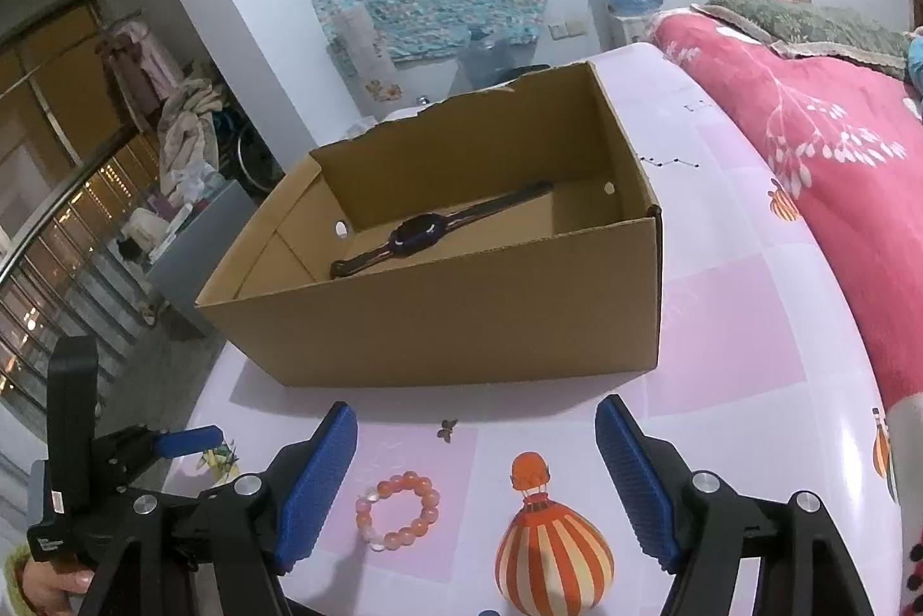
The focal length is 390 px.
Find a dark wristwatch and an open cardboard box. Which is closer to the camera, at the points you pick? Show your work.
Dark wristwatch: pixel (424, 232), depth ≈ 35.9 cm
Open cardboard box: pixel (452, 319), depth ≈ 19.3 cm
Compare the depths: 19.3 < 35.9
Closer: open cardboard box
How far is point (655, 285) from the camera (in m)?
0.157
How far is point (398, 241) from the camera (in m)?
0.365
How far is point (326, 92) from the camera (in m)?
1.680
